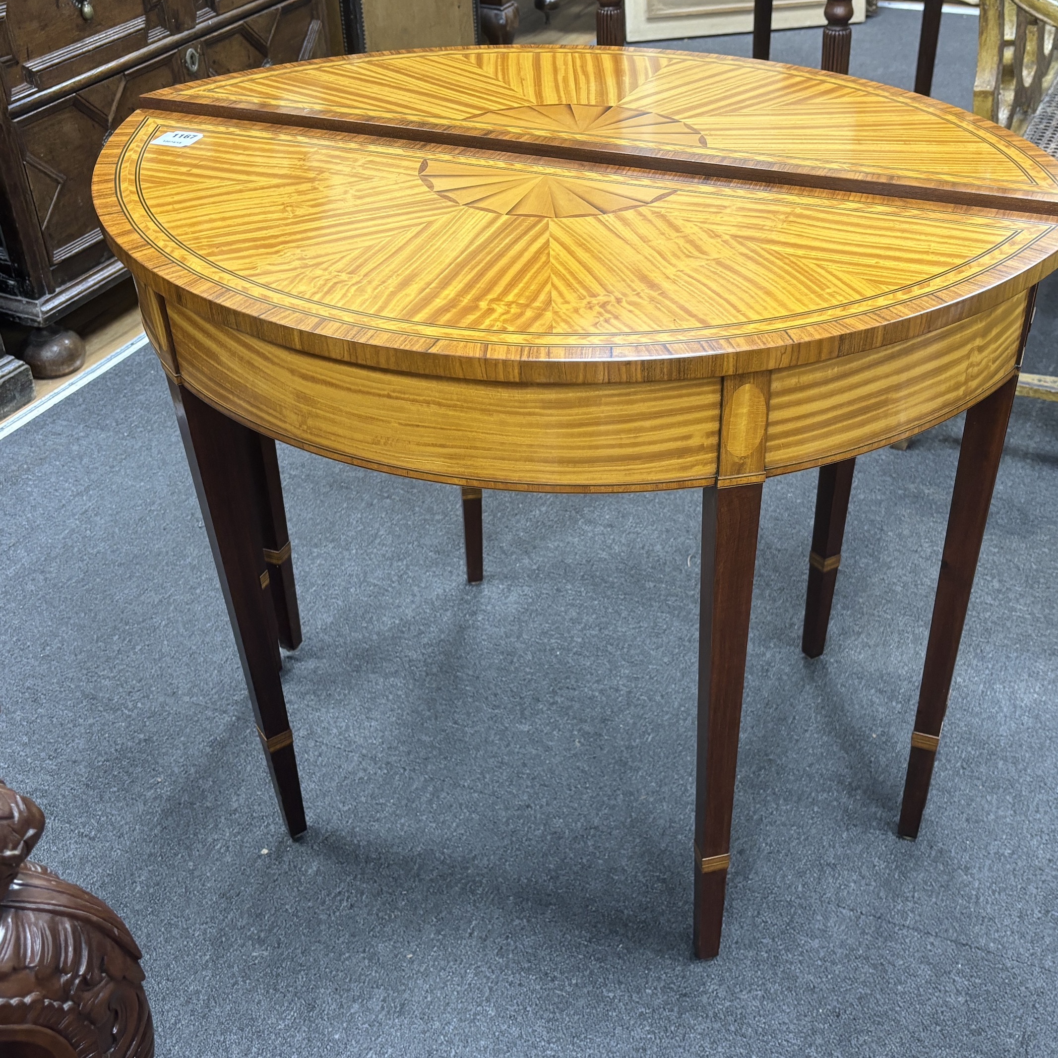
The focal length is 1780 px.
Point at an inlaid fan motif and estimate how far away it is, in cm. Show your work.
Pixel: (533, 191)
Edges: (419, 179), (668, 195)
Apparent size = √((668 − 419)² + (195 − 179)²) = 250 px
Actual size ≈ 26.1 cm
Distance = focal length × actual size ÷ apparent size = 1780 × 26.1 ÷ 250 = 185.8 cm
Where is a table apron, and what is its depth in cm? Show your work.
Pixel: (592, 413)
Edges: (166, 363), (990, 392)
Apparent size = √((990 − 166)² + (392 − 363)²) = 825 px
Actual size ≈ 75.4 cm
Distance = focal length × actual size ÷ apparent size = 1780 × 75.4 ÷ 825 = 162.7 cm
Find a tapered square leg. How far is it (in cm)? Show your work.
Pixel: (720, 694)
Edges: (706, 956), (734, 488)
Apparent size = √((734 − 706)² + (956 − 488)²) = 469 px
Actual size ≈ 47.0 cm
Distance = focal length × actual size ÷ apparent size = 1780 × 47.0 ÷ 469 = 178.4 cm
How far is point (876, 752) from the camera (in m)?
2.319
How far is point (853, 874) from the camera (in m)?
2.134
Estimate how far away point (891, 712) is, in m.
2.389
